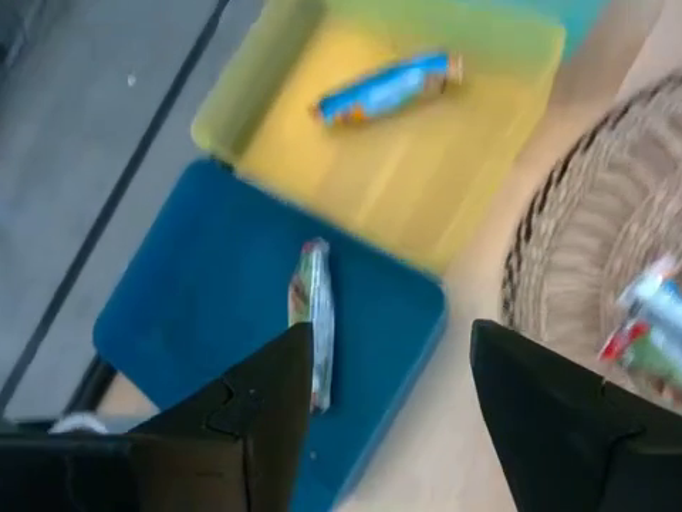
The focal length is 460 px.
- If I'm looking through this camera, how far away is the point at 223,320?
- ~41.3 cm
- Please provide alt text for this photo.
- A gripper's view of wrapped items lying in colourful trays and a woven container on a light surface.
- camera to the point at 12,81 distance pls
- ~225.6 cm
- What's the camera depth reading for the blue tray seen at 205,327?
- ~41.7 cm
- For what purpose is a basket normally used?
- A basket is normally used for holding or carrying items.
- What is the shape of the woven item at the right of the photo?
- The woven item appears to be round.
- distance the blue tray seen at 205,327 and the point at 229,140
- ~17.7 cm
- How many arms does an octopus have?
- Eight arms
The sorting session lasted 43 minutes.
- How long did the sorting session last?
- The sorting session lasted 43 minutes.
